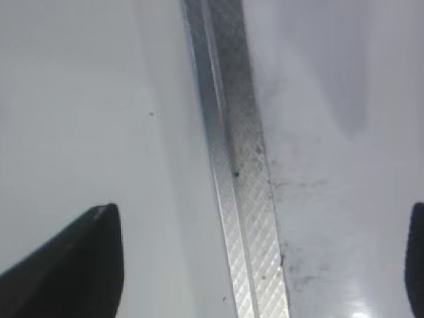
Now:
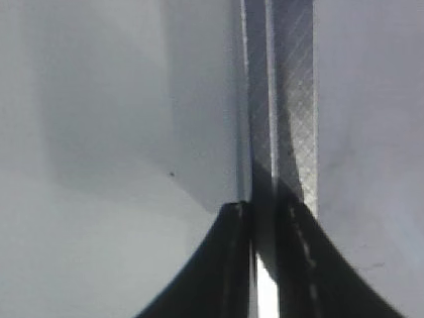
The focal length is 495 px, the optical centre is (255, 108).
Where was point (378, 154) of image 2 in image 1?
[319, 92]
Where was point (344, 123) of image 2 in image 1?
[286, 66]
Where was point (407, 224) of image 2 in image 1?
[355, 154]
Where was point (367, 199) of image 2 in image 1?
[316, 131]
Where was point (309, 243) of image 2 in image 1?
on the gripper
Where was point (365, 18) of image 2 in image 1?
out of view
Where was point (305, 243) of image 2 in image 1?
on the gripper
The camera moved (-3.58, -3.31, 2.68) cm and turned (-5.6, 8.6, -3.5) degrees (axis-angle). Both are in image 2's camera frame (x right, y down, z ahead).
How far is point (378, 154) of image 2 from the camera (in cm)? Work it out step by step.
Match in image 1: (319, 92)
Lens distortion: small
Without the rotation = (319, 92) rotated by (5.6, -8.6, 3.5) degrees = (247, 45)
Parallax in x = 247 - 378 = -131 px
Pixels from centre = 247 - 255 = -8 px
Depth = (focal length × move right - pixels from centre × move ahead) / parallax = (495 × (-3.58) - (-8) × 2.68) / (-131) = (-1772.1 - (-21.44)) / (-131) = -1750.66 / (-131) = 13.4 cm
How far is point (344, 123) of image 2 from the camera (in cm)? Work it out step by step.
Match in image 1: (286, 66)
Lens distortion: small
Without the rotation = (286, 66) rotated by (5.6, -8.6, 3.5) degrees = (216, 16)
Parallax in x = 216 - 344 = -128 px
Pixels from centre = 216 - 255 = -39 px
Depth = (focal length × move right - pixels from centre × move ahead) / parallax = (495 × (-3.58) - (-39) × 2.68) / (-128) = (-1772.1 - (-104.52)) / (-128) = -1667.58 / (-128) = 13.0 cm
